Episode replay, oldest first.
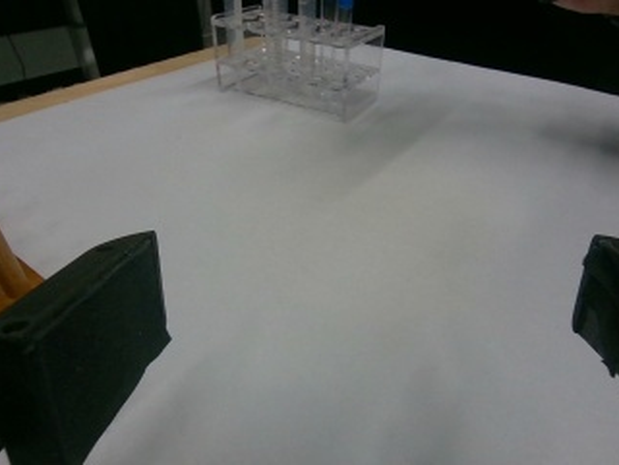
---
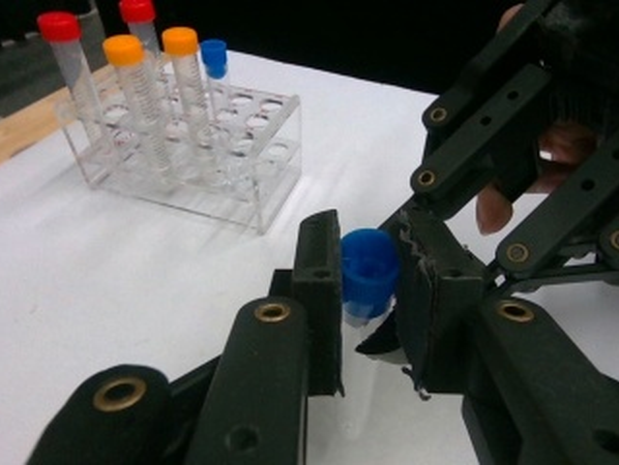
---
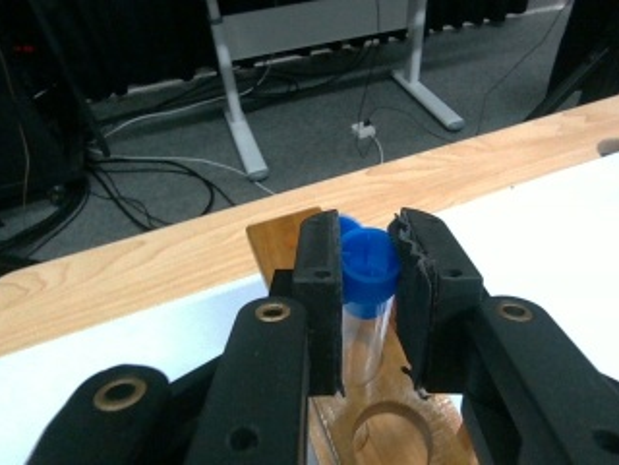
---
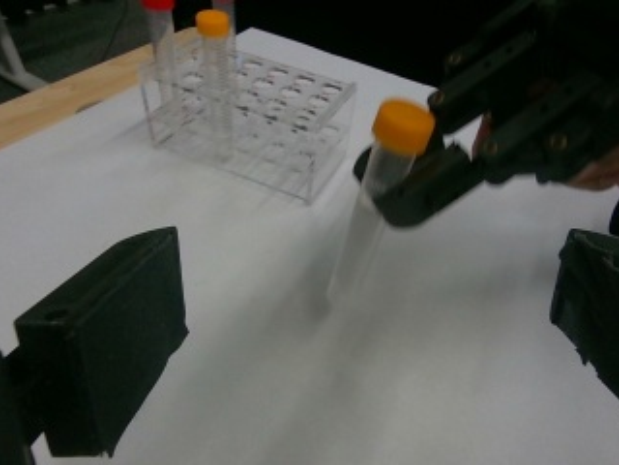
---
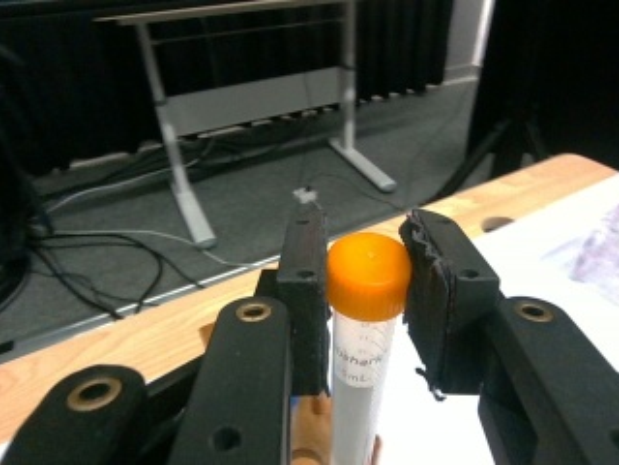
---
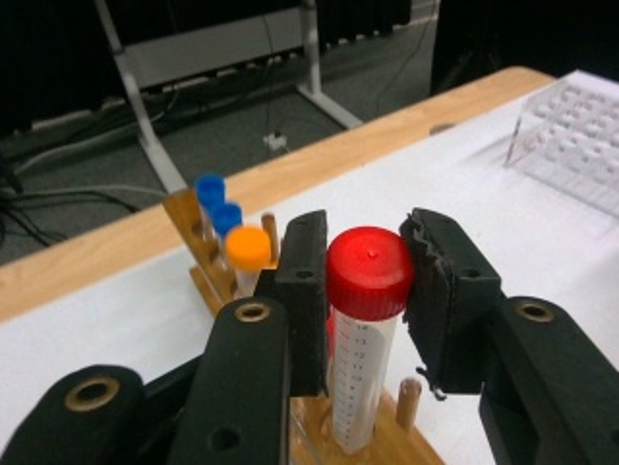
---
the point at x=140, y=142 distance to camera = 175.0 centimetres
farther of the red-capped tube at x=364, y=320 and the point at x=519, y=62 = the point at x=519, y=62
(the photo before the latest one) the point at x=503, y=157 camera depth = 154.6 centimetres
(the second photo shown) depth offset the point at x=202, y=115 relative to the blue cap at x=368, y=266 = 20.4 centimetres
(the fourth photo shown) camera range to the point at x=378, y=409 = 23.1 centimetres
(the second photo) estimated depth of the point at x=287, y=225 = 32.1 centimetres
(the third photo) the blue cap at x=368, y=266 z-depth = 9.6 centimetres
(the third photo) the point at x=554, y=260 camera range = 26.9 centimetres
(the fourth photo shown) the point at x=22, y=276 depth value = 27.3 centimetres
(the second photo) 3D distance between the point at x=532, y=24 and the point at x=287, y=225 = 22.2 centimetres
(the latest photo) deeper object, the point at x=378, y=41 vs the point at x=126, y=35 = the point at x=378, y=41
